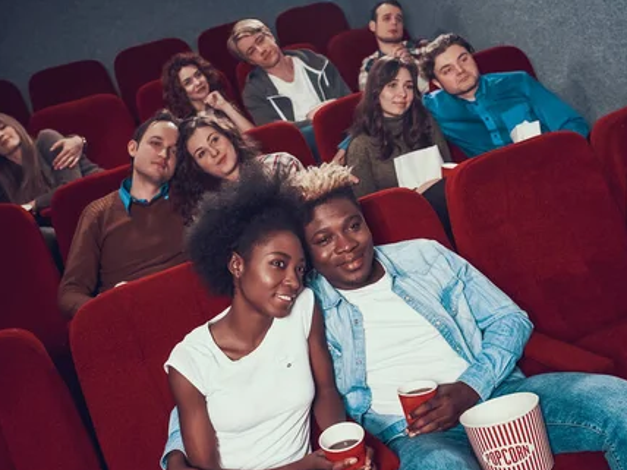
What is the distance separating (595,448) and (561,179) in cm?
74

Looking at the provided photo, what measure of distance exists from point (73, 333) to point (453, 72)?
1.72m

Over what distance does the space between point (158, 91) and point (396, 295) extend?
2.48m

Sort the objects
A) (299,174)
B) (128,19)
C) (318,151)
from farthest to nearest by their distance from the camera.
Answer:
1. (128,19)
2. (318,151)
3. (299,174)

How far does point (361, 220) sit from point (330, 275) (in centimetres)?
13

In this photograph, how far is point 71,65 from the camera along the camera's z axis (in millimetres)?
4353

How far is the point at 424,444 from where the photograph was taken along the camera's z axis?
4.39 ft

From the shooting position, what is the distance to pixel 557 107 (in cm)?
264

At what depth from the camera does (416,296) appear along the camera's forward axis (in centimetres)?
155

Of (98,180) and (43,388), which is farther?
(98,180)

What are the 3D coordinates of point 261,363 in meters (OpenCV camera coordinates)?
(-0.10, 0.24, 1.41)

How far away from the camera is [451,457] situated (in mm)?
1267

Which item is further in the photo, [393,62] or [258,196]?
[393,62]

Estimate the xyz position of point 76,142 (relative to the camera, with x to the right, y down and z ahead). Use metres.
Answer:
(-0.94, -0.36, 3.06)

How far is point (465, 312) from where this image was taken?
5.18ft

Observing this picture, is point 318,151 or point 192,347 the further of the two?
point 318,151

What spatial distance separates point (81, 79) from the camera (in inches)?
171

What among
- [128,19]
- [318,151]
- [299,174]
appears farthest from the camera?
[128,19]

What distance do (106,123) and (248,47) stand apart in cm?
73

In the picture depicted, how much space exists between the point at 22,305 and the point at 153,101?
1720 millimetres

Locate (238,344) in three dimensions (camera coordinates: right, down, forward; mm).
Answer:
(-141, 206, 1422)

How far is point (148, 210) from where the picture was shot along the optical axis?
2.28 meters

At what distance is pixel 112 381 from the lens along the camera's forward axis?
147 centimetres
